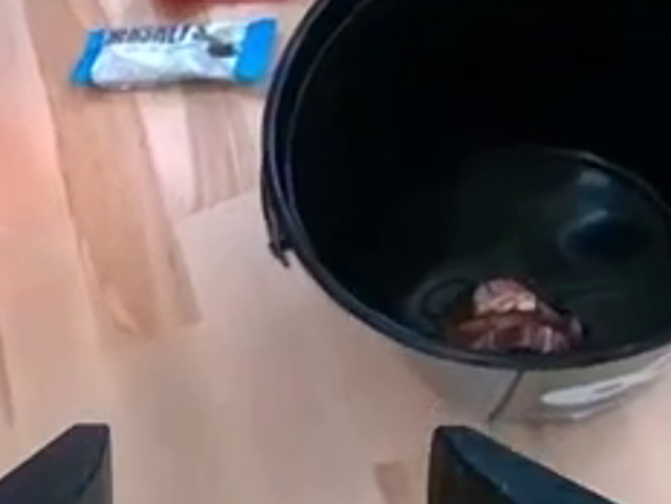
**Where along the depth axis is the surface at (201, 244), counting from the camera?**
15 in

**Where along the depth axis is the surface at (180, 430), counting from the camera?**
14 in

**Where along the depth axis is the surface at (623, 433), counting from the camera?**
13 in

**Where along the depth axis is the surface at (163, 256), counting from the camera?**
15 in

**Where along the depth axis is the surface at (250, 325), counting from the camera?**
15 in

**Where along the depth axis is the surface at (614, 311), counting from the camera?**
14 in

